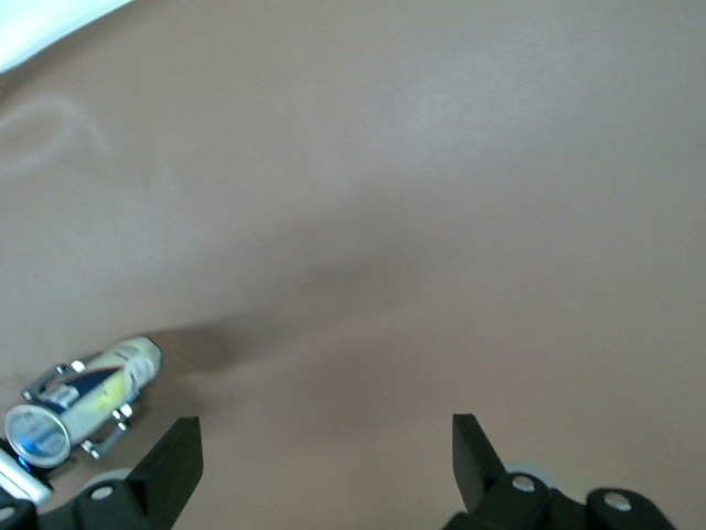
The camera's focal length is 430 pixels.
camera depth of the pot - no pot in this image
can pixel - (93, 389)
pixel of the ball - ball not visible
